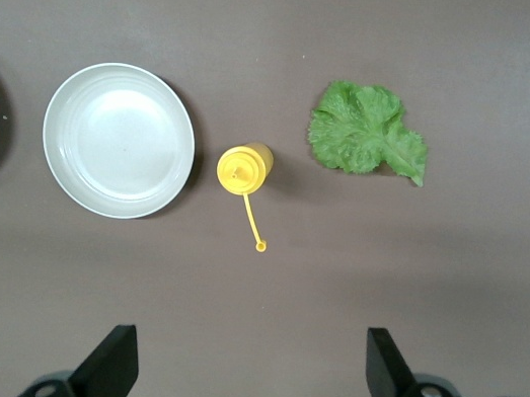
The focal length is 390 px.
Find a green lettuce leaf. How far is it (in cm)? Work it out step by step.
Position in the image: (358, 132)
Endpoints: (311, 120), (422, 140)
Span in pixels = sqrt((422 - 311)**2 + (140 - 120)**2) = 113 px
Physical span ~ 14.3 cm
Depth = focal length * physical span / span in pixels = 390 * 14.3 / 113 = 49.4 cm
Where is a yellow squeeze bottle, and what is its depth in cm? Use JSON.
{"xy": [245, 164], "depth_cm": 36.8}
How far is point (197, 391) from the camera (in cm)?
58.5
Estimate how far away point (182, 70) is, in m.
0.504
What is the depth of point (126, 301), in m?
0.566
